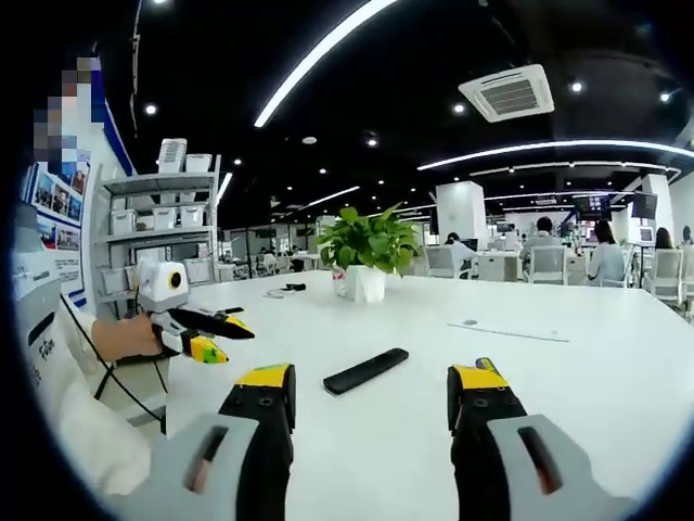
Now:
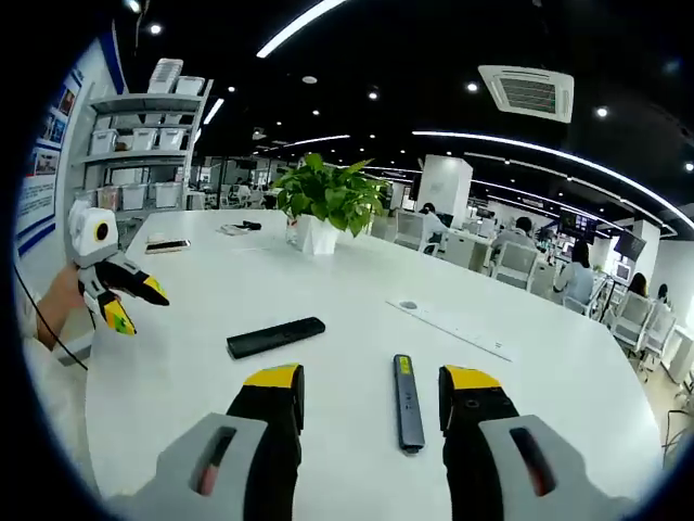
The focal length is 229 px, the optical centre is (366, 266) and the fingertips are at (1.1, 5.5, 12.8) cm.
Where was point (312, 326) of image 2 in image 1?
[398, 355]
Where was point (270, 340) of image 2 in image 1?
[365, 373]
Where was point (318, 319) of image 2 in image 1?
[400, 349]
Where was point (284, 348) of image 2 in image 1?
[378, 377]
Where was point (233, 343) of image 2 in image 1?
[330, 382]
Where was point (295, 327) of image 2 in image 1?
[383, 358]
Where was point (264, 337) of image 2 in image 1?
[357, 371]
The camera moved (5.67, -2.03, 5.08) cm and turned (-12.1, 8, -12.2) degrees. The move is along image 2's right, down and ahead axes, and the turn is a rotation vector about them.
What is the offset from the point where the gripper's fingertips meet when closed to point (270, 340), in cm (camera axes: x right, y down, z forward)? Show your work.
Match in image 1: (365, 373)
Lens distortion: too large to triangulate
Depth ≈ 27.6 cm
Right of the camera ≈ -12.8 cm
Down from the camera ≈ 9.8 cm
From the fingertips = (right, down, depth) - fingertips = (-12.8, 9.8, 27.6) - (1.1, 5.5, 12.8) = (-13.9, 4.3, 14.8) cm
Between the fingers? no
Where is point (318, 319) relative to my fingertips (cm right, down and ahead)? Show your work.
Match in image 1: (400, 349)
Lens distortion: too large to triangulate
Depth ≈ 34.9 cm
Right of the camera ≈ -7.6 cm
Down from the camera ≈ 8.3 cm
From the fingertips = (right, down, depth) - fingertips = (-7.6, 8.3, 34.9) - (1.1, 5.5, 12.8) = (-8.7, 2.8, 22.1) cm
Between the fingers? no
